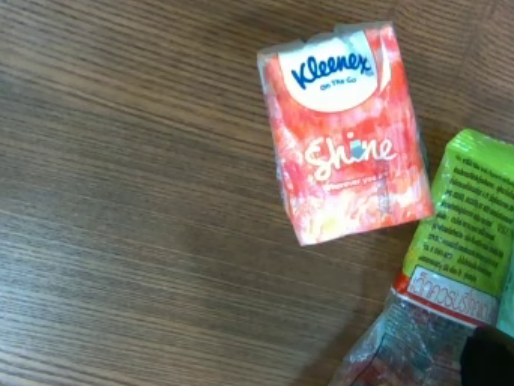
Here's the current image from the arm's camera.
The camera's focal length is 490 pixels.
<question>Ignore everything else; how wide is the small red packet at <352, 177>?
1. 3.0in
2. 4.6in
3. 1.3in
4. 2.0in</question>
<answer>4</answer>
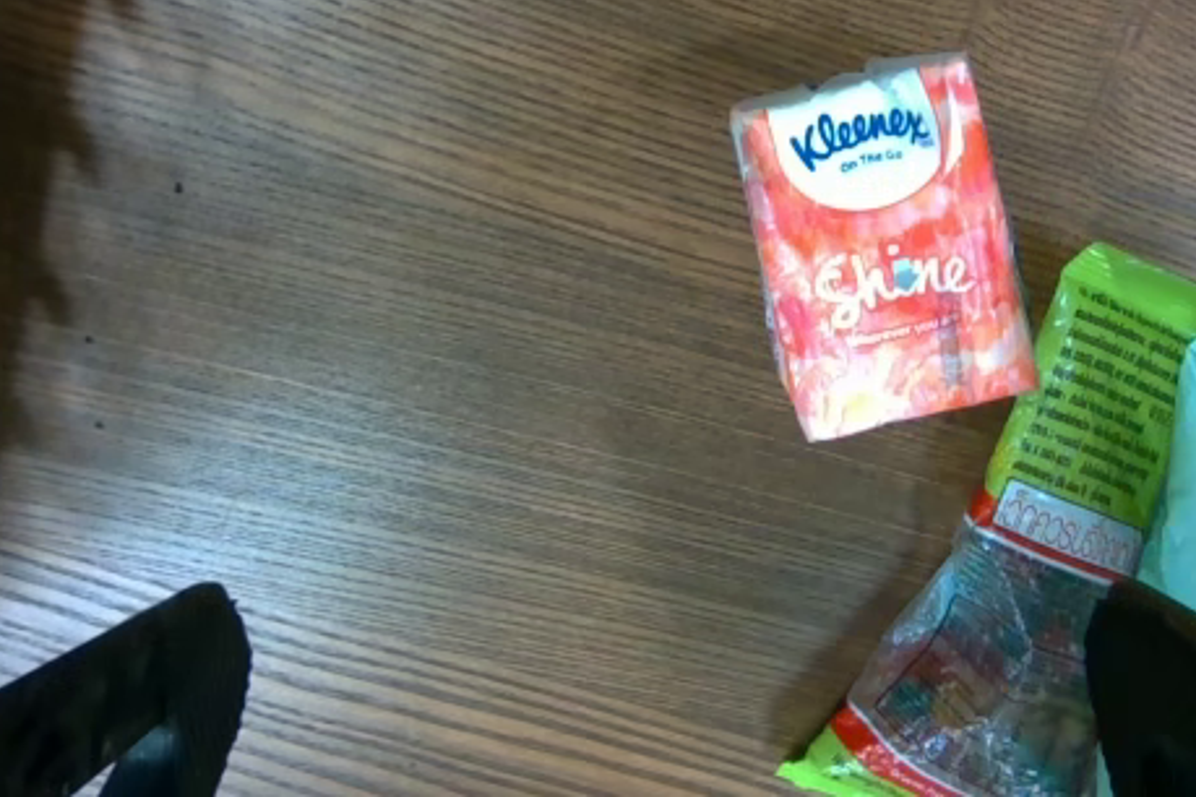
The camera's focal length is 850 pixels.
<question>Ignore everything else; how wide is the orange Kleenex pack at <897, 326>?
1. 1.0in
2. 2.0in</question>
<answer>2</answer>
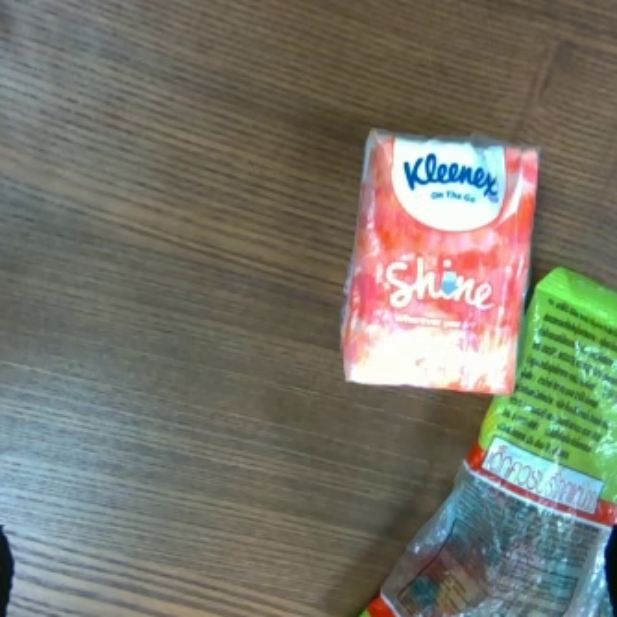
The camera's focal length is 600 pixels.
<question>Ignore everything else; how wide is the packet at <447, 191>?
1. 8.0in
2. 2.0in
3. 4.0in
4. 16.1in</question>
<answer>2</answer>
